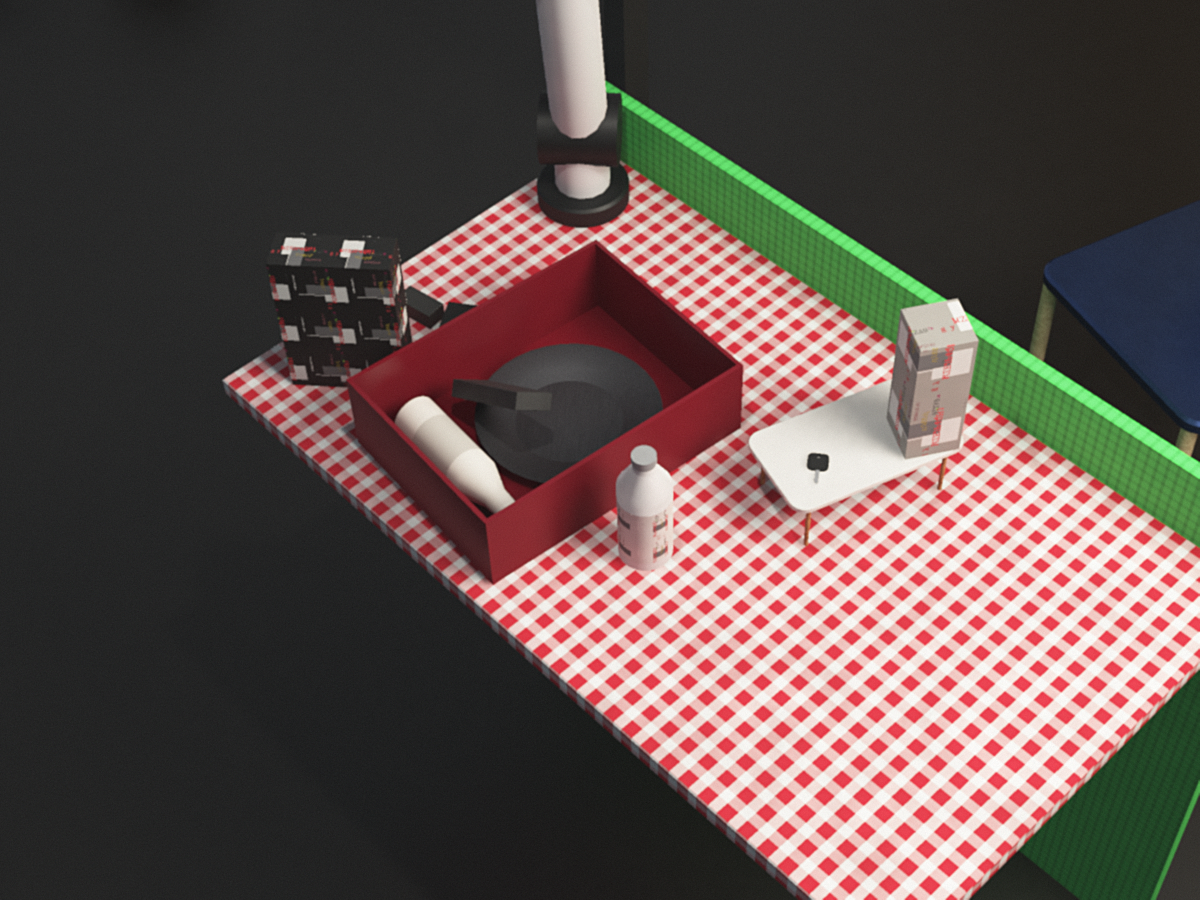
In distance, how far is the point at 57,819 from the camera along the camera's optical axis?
3.16m

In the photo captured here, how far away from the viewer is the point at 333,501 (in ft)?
11.78

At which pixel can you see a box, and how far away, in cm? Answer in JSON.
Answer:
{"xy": [502, 395], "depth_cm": 237.1}

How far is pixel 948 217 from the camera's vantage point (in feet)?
13.29

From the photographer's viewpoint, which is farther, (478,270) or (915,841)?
(478,270)

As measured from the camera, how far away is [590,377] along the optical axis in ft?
8.28

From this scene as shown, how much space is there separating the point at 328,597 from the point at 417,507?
3.584 feet

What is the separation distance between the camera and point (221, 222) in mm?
4106

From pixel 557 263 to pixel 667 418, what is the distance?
0.989 ft

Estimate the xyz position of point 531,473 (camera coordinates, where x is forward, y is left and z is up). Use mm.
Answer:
(2404, 87, -30)

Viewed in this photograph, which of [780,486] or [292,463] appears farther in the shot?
[292,463]

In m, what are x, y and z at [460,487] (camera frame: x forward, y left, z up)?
(2.366, 0.174, -0.047)

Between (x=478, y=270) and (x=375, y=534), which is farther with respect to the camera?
(x=375, y=534)

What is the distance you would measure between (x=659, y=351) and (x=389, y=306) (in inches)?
14.70

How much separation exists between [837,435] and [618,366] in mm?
337

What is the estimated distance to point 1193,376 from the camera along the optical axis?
311.4 centimetres

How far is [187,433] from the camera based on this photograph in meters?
3.71

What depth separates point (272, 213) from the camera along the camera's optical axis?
4.12 m
